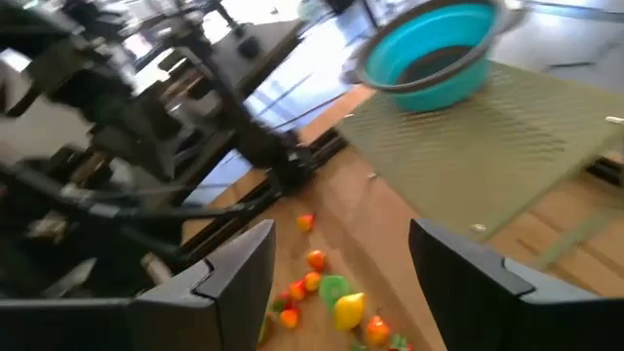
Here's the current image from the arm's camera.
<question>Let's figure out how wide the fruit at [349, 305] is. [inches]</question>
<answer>My estimate is 1.7 in.</answer>
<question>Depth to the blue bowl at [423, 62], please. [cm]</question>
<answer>50.6 cm from the camera.</answer>
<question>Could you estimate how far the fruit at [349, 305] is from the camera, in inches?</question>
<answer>18.3 in, roughly.</answer>
